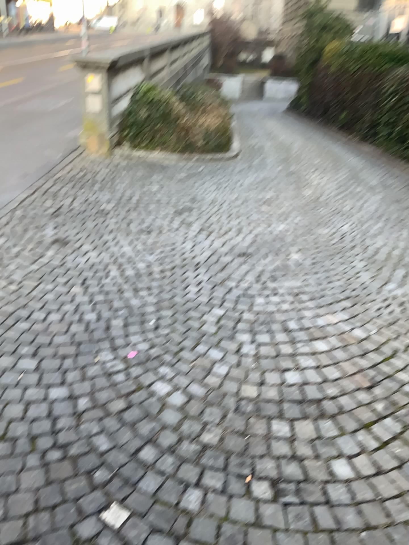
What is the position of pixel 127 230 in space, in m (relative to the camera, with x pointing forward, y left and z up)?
(3.55, 0.59, 0.29)

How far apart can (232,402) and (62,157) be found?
3762mm

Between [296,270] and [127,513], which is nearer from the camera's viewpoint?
[127,513]

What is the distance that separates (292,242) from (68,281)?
173 centimetres

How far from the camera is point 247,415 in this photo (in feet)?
6.46

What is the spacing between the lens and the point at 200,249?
3361 mm

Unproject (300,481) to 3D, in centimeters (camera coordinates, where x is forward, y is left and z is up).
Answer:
(169, -36, -80)

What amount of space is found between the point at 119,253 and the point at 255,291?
1.02 m

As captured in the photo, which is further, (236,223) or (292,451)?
(236,223)

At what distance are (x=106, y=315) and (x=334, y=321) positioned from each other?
1.30 m

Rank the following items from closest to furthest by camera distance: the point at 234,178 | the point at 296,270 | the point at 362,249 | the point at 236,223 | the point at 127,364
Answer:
the point at 127,364, the point at 296,270, the point at 362,249, the point at 236,223, the point at 234,178

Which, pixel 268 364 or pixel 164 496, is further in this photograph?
pixel 268 364

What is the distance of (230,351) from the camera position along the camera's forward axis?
2338mm

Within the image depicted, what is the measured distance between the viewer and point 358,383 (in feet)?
7.07

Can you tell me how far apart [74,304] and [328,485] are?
5.39 feet

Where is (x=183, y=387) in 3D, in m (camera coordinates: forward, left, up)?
(2.10, 0.09, -0.56)

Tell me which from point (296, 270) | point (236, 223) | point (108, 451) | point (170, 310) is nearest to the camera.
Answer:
point (108, 451)

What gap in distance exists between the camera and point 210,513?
1.55 metres

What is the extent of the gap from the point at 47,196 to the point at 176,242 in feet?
4.58

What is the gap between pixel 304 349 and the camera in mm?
2365

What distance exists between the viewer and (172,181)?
15.0 feet

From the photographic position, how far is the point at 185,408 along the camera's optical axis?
6.52 ft

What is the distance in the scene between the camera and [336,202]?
4.55m
